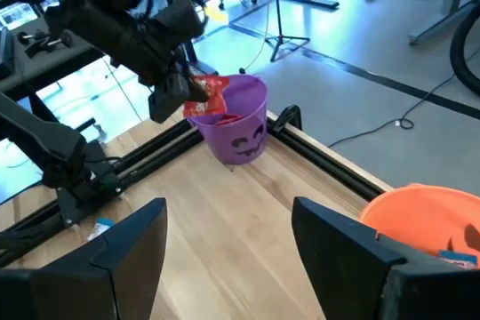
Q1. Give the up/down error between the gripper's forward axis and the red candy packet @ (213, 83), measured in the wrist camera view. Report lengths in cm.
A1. Up 1.2 centimetres.

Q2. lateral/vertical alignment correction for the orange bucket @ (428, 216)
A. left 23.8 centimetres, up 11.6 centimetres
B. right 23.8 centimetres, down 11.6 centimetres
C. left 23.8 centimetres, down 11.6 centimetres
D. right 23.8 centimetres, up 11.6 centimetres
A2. B

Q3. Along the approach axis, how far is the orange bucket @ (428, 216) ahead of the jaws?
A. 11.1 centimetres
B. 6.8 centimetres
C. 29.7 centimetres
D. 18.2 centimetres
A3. D

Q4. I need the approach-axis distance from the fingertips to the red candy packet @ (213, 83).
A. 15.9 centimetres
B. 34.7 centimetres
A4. B

